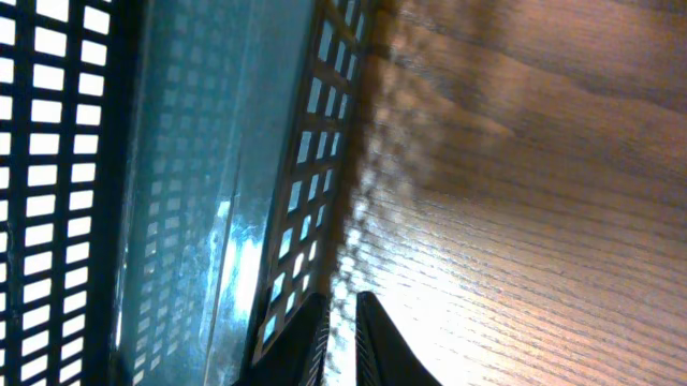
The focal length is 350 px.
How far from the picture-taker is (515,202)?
0.12 metres

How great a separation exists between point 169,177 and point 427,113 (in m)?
0.11

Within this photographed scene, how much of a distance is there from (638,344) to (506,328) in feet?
0.13

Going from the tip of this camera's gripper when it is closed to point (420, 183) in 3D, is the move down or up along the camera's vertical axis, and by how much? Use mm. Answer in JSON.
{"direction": "up", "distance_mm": 38}

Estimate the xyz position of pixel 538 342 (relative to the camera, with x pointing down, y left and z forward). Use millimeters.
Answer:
(55, -72, 125)

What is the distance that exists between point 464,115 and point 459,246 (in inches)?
1.88

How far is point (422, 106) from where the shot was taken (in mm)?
127

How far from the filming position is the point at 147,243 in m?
0.16

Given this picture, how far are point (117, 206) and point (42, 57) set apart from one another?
65 millimetres

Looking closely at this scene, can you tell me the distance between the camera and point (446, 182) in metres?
0.13

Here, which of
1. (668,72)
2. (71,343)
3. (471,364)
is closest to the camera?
(668,72)

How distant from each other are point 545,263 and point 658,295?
0.111 ft

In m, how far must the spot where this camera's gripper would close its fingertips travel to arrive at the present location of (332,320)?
0.06

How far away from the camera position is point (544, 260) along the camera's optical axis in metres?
0.12

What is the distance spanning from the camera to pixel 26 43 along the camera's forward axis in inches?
4.62

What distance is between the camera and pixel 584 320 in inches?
4.71

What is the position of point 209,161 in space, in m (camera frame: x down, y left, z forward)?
(-0.013, 0.055, 0.146)

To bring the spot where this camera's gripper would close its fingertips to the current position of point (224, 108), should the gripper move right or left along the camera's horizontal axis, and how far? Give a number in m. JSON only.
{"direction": "left", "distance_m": 0.047}

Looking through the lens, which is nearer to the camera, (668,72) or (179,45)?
(668,72)

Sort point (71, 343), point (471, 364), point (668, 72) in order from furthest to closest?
1. point (71, 343)
2. point (471, 364)
3. point (668, 72)

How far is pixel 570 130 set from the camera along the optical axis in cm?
11.4

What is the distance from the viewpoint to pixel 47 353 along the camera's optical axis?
5.83 inches

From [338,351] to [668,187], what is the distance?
0.13 meters

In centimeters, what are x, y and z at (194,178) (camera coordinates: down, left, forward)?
(-0.6, 6.2, 14.9)

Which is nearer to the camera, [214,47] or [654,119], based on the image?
[654,119]

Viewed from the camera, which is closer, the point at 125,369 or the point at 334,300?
the point at 334,300

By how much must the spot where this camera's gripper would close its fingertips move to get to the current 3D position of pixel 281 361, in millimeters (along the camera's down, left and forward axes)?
(-4, 10, -32)
